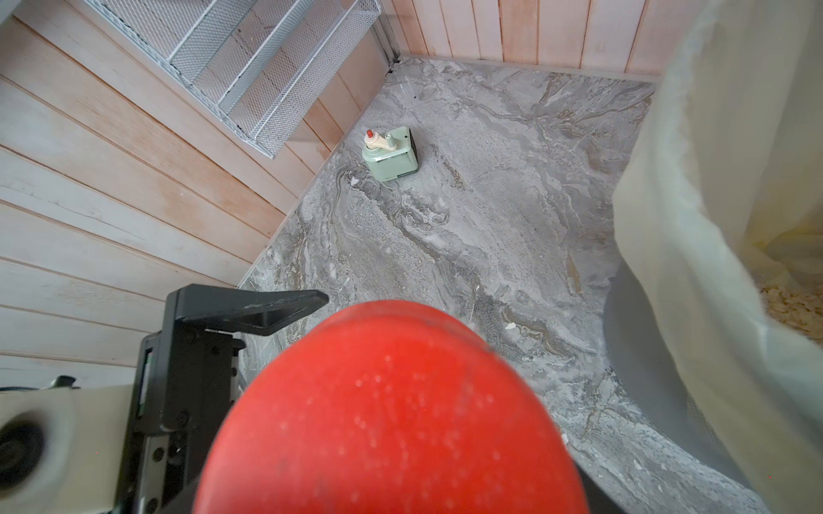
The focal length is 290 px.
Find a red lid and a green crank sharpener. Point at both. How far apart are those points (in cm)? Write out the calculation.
Red lid: at (352, 437), depth ≈ 4.9 cm
Green crank sharpener: at (390, 154), depth ≈ 47.7 cm
Offset across the image ≈ 18.3 cm
Depth offset = 47.7 − 4.9 = 42.8 cm
Distance = √(offset across the image² + depth offset²) = √(18.3² + 42.8²) = 46.5 cm
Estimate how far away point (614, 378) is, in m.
0.301
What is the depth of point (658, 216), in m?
0.097
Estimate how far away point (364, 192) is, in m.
0.557
